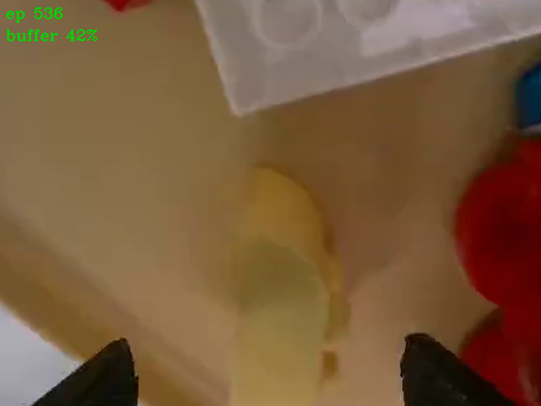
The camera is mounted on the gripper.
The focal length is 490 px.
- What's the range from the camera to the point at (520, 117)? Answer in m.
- 0.107 m.
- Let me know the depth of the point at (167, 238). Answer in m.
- 0.132 m.
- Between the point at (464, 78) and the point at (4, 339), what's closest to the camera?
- The point at (464, 78).
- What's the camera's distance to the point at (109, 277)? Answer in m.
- 0.139 m.
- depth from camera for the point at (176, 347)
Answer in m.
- 0.148 m.
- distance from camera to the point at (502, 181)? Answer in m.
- 0.107 m.
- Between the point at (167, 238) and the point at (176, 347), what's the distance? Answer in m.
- 0.038 m.
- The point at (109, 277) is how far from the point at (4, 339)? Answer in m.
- 0.048 m.
